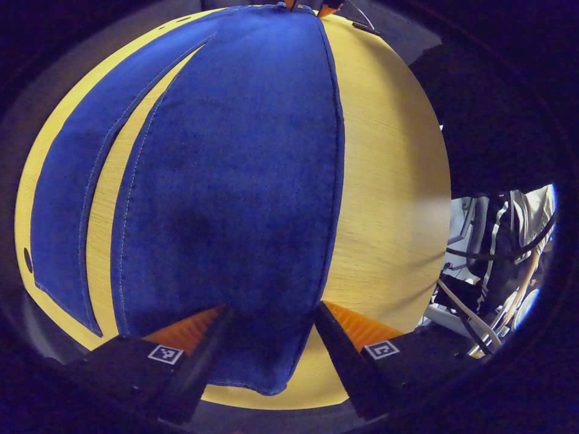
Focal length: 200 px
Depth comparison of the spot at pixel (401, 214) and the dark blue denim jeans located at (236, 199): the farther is the spot at pixel (401, 214).
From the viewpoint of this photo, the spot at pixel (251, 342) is twelve centimetres away.
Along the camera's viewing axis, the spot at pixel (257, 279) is thirteen centimetres out.
